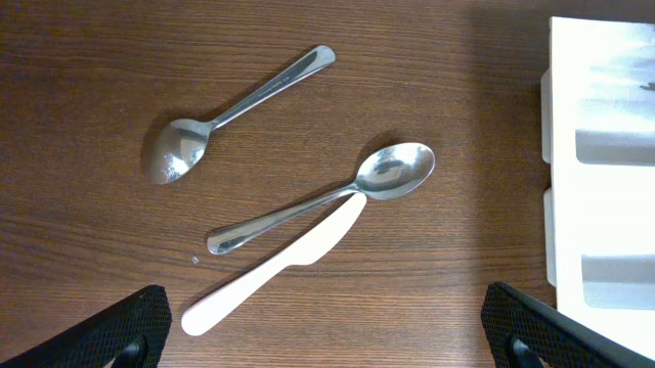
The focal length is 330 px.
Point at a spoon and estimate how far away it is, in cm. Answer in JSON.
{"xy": [394, 170], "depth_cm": 27.8}
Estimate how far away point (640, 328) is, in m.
0.273
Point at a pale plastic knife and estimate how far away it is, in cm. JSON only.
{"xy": [212, 308], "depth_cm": 26.4}
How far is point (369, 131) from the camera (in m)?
0.285
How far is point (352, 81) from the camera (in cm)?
29.0
